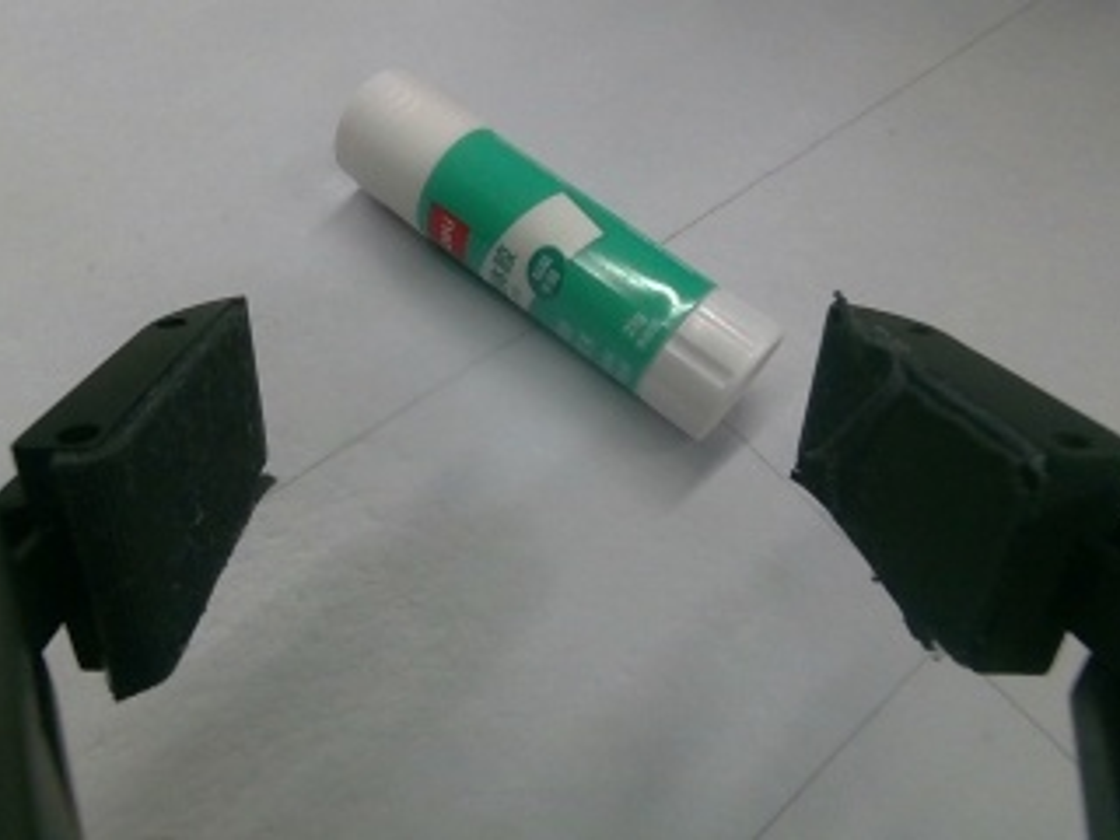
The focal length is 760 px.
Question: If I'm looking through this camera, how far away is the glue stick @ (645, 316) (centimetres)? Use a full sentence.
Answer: The estimated depth of the glue stick @ (645, 316) from the camera is 13.2 centimetres.

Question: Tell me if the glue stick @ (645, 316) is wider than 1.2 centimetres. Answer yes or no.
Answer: Yes

